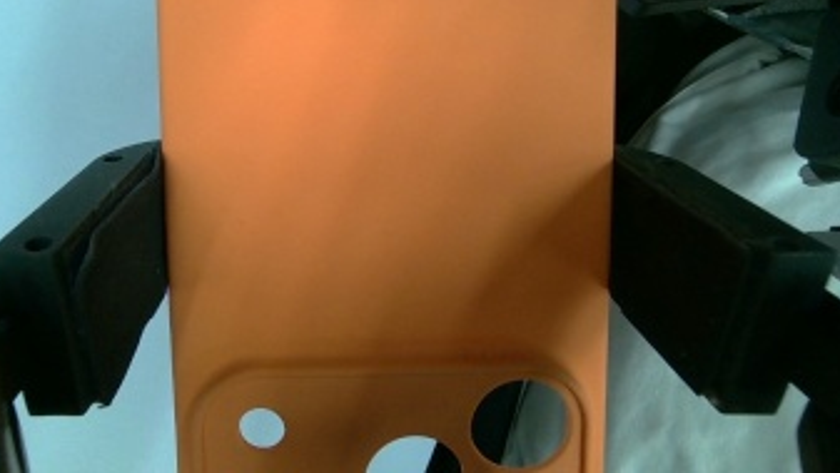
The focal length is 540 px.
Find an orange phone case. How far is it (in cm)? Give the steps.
Pixel: (387, 6)
Edges: (168, 174), (609, 174)
Size in pixels = 609 - 168 = 441 px
Real size ≈ 7.3 cm
Distance = focal length · real size / size in pixels = 540 · 7.3 / 441 = 8.9 cm
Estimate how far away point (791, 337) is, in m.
0.065
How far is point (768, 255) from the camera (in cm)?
6.2
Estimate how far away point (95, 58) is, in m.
0.202
